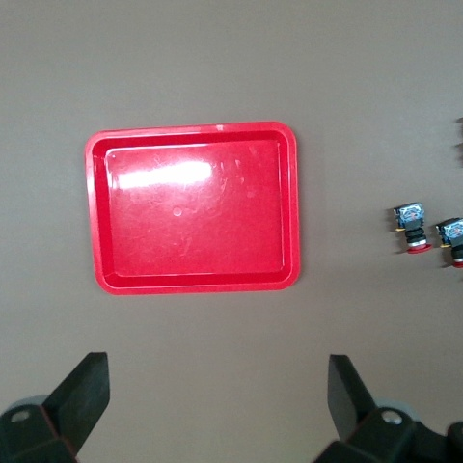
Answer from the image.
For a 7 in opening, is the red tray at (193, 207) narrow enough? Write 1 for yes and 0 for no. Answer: 0
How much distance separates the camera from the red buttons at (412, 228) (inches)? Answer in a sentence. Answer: The red buttons at (412, 228) appears at a camera distance of 23.1 in.
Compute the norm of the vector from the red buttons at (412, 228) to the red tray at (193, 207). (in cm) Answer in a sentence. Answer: The direct distance between the red buttons at (412, 228) and the red tray at (193, 207) works out to 35.1 cm.
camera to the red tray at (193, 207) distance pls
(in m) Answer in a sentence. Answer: The red tray at (193, 207) is at a depth of 0.617 m.
